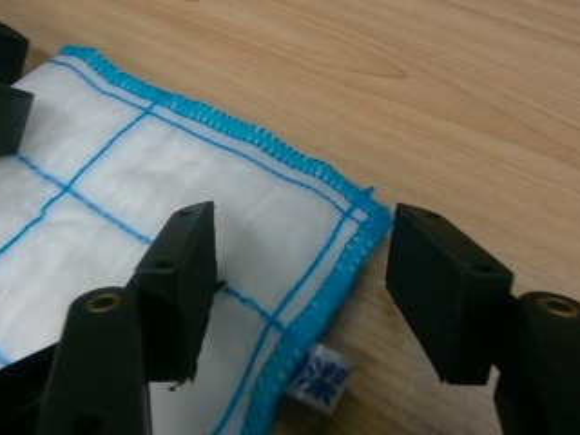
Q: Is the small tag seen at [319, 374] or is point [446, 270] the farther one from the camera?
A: The small tag seen at [319, 374] is the farther one.
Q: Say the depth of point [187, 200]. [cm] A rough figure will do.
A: 11 centimetres.
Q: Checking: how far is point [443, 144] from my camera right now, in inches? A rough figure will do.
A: Somewhere near 5 inches.
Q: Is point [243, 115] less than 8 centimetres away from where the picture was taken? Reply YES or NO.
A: NO.
